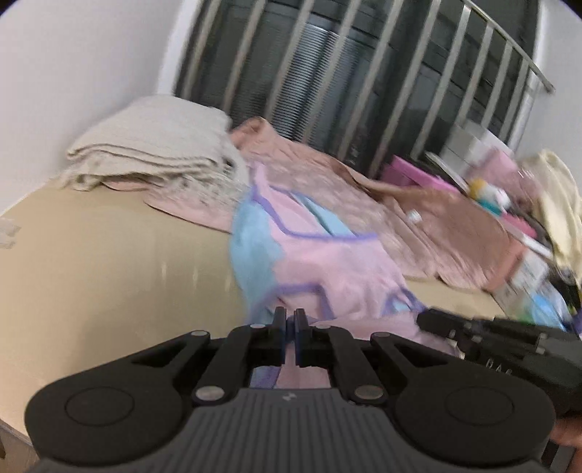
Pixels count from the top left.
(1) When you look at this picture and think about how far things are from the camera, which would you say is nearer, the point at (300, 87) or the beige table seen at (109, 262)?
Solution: beige table seen at (109, 262)
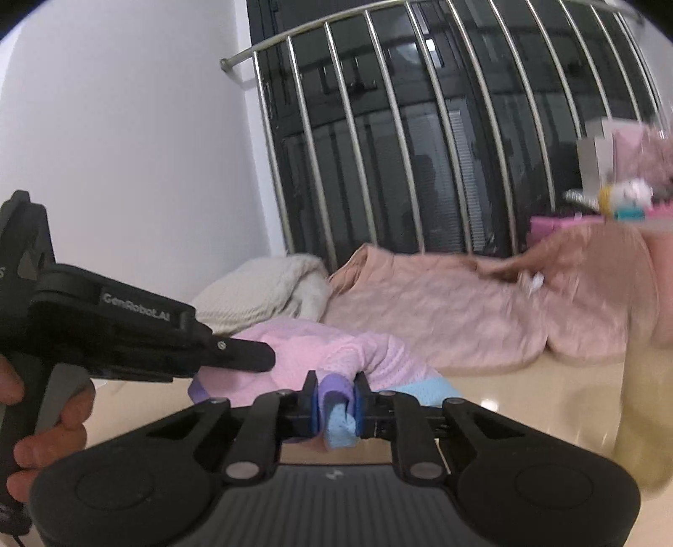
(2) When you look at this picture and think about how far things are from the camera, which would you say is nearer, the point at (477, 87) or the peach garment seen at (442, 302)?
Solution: peach garment seen at (442, 302)
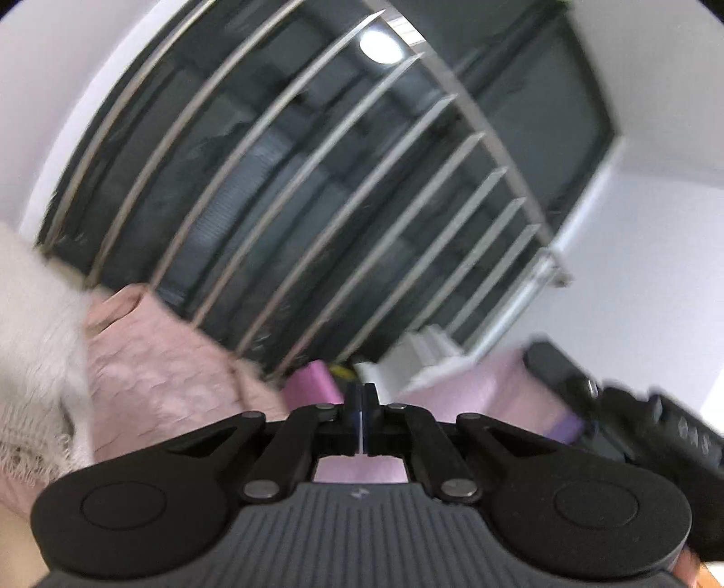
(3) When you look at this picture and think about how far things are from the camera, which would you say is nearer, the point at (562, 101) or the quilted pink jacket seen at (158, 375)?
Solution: quilted pink jacket seen at (158, 375)
